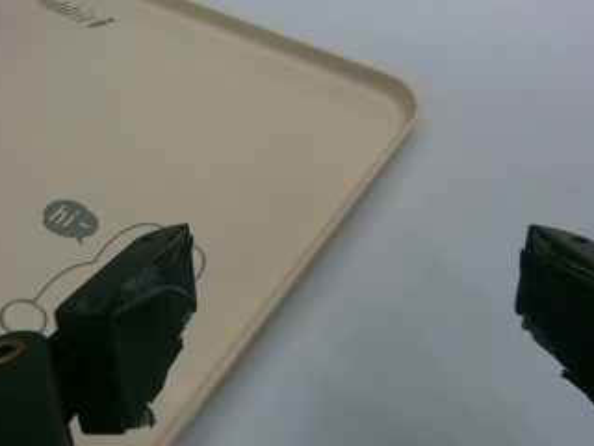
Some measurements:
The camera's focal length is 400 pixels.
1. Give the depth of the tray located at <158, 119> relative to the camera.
Around 24.3 cm.
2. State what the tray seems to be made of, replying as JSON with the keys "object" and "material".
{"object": "tray", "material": "plastic"}
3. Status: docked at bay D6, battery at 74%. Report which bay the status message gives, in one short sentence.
The bay is D6.
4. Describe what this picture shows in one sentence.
A beige tray with a grey line drawing and a speech bubble reading "hi~" lies on a plain pale surface, with two dark gripper fingers at the left and right edges of the view.
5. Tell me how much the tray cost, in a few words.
Can't tell from a photo.
